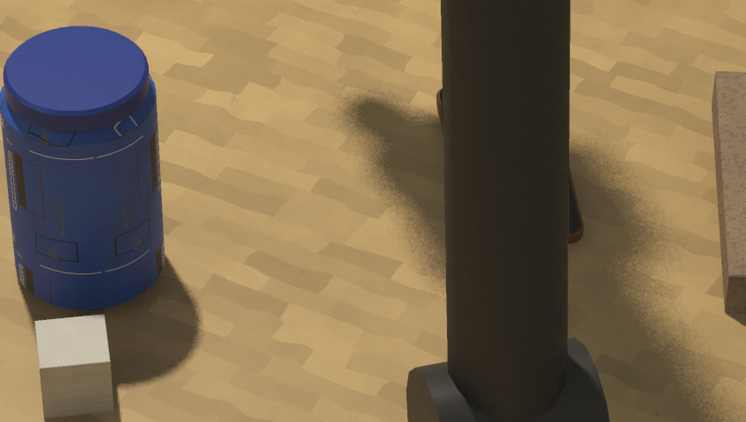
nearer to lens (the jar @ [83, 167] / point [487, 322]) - point [487, 322]
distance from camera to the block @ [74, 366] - 1.58 m
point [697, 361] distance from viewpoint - 1.65 m
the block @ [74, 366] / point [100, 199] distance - 0.10 m
